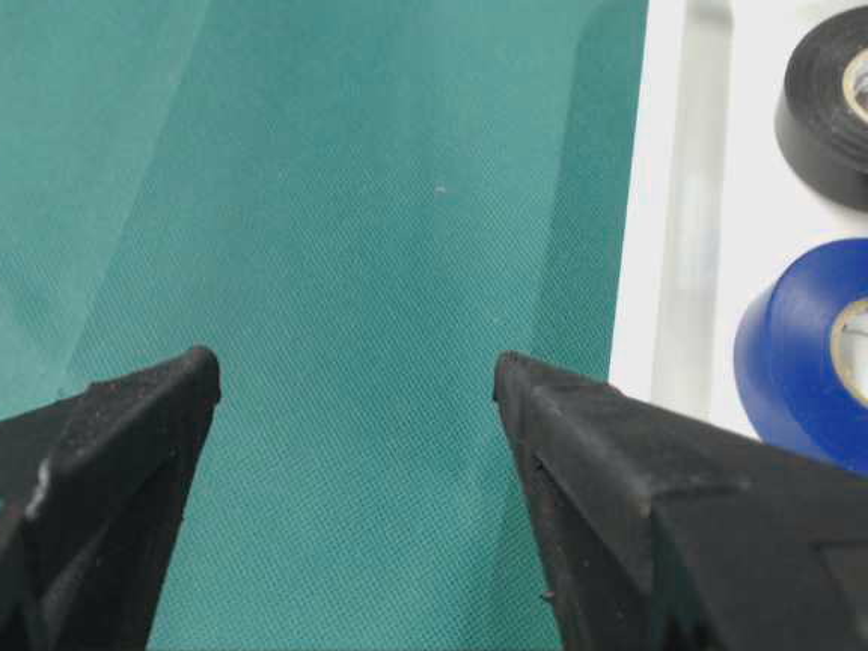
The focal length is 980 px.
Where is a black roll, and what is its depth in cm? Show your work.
Pixel: (823, 110)
Edge pixels: (822, 23), (822, 193)
Size in the image = 193 - 23 = 170 px
Real size ~ 5.5 cm
Distance from the camera = focal length * real size / size in the image = 980 * 5.5 / 170 = 31.7 cm
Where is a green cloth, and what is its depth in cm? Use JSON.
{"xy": [347, 175], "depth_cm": 29.5}
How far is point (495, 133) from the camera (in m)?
0.31
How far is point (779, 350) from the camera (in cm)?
26.5
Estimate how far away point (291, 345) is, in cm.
27.2
